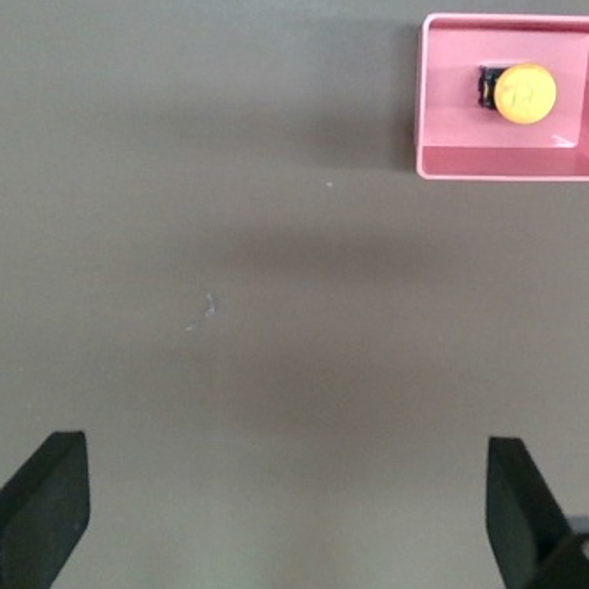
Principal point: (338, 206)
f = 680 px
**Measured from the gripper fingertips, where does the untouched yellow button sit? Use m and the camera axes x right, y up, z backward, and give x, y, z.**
[0.132, 0.135, -0.272]

